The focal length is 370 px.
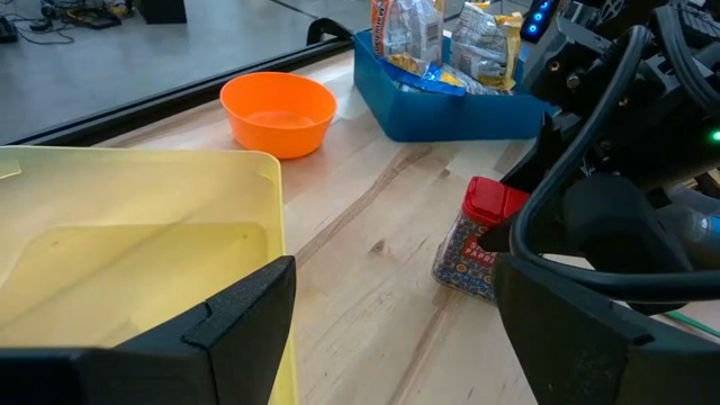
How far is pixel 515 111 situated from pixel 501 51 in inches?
3.69

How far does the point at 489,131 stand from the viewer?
47.2 centimetres

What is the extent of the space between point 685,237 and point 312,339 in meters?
0.357

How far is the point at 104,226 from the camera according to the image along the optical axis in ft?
0.909

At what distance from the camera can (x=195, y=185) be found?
0.901ft

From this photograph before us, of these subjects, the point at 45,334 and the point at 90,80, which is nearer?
the point at 45,334

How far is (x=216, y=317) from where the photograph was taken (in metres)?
0.067

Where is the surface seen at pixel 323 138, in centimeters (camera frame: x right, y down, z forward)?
(-4.3, -7.3, 39.7)

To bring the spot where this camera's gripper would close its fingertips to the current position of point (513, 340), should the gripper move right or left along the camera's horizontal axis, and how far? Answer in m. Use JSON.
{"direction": "right", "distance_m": 0.029}

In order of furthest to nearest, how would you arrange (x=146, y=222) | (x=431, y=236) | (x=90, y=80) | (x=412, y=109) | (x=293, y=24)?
(x=293, y=24) → (x=90, y=80) → (x=412, y=109) → (x=431, y=236) → (x=146, y=222)

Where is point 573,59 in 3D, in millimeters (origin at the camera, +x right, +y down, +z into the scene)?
(102, -71, 175)

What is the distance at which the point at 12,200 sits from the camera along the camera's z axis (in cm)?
22.7

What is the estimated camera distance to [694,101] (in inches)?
6.39

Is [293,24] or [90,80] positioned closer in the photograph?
[90,80]

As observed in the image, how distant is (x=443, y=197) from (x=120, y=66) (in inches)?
93.93

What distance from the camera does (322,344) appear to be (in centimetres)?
24.2

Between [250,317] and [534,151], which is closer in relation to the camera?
[250,317]

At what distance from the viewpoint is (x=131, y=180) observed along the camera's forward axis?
0.261m

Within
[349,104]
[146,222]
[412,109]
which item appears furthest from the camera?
[349,104]

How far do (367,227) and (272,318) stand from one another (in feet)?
0.805

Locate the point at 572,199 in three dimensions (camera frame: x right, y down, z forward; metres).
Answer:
(0.094, -0.003, 0.164)

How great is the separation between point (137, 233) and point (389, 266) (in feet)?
0.653

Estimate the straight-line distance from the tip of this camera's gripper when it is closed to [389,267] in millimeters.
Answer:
194

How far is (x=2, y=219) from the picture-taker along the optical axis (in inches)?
8.74

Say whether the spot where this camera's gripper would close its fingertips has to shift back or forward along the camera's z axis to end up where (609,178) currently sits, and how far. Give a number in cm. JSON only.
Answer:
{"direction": "forward", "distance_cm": 5.3}

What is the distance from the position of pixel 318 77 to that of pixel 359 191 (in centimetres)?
25.4

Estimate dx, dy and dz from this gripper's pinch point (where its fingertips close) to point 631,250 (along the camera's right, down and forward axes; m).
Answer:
(0.098, -0.001, 0.035)
